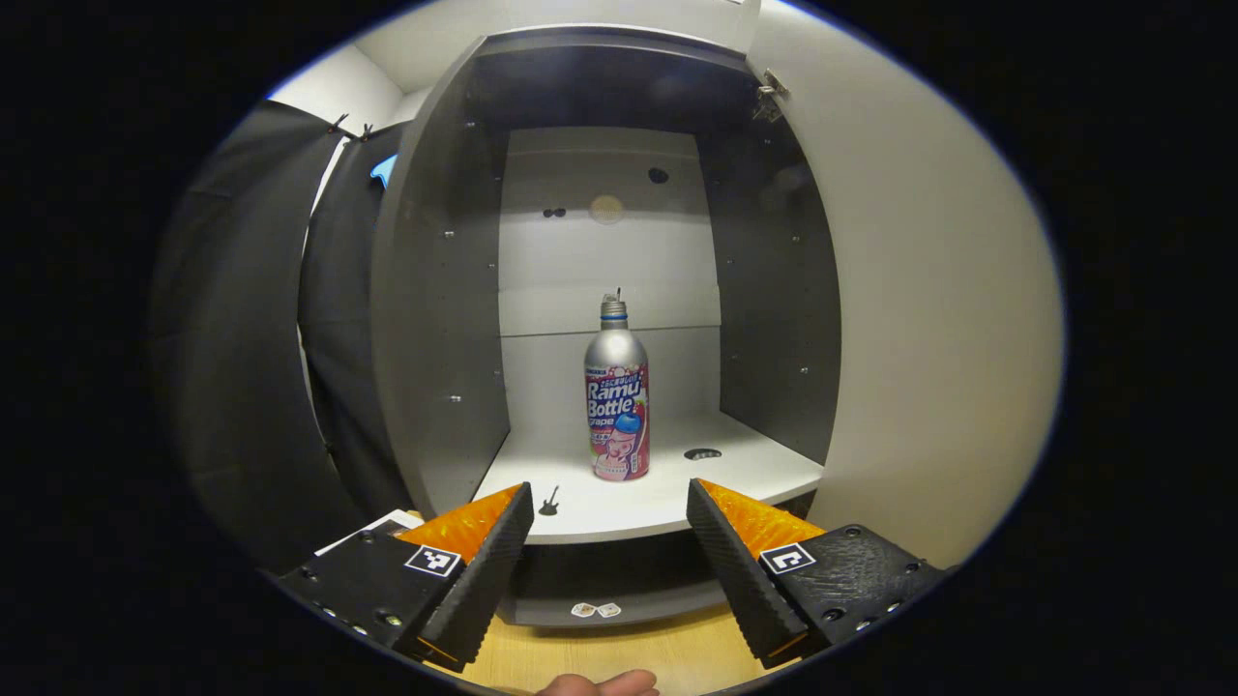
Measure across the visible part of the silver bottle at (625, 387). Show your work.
Real size ≈ 6.0 cm
Opposite edges: (585, 388), (648, 387)
Size in the image = √((648 − 585)² + (388 − 387)²) = 63 px
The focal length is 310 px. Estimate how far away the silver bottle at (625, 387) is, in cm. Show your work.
Distance from the camera = focal length × real size / size in the image = 310 × 6.0 / 63 = 29.5 cm
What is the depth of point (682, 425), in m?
0.436
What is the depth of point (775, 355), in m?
0.343
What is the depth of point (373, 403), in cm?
56.1
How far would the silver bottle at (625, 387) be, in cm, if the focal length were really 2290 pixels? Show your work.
Distance from the camera = focal length × real size / size in the image = 2290 × 6.0 / 63 = 218.1 cm
